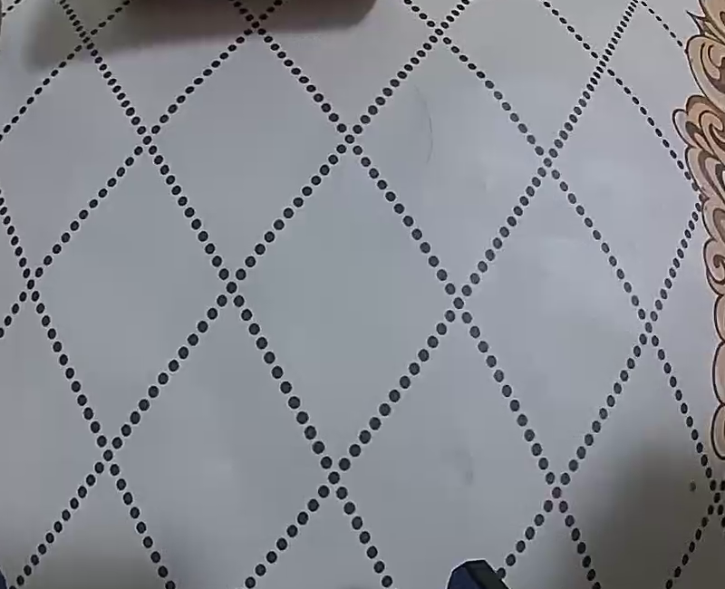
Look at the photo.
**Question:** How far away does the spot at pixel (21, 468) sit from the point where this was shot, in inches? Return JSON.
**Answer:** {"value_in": 5.7}

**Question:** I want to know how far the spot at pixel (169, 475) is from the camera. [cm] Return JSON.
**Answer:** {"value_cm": 14.8}

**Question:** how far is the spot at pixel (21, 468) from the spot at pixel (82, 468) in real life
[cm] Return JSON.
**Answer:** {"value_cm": 2.2}

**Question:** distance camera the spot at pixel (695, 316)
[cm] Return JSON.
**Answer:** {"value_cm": 17.4}

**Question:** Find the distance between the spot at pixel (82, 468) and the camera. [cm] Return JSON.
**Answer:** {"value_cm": 14.6}

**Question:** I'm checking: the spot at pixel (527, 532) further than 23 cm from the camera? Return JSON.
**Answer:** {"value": false}

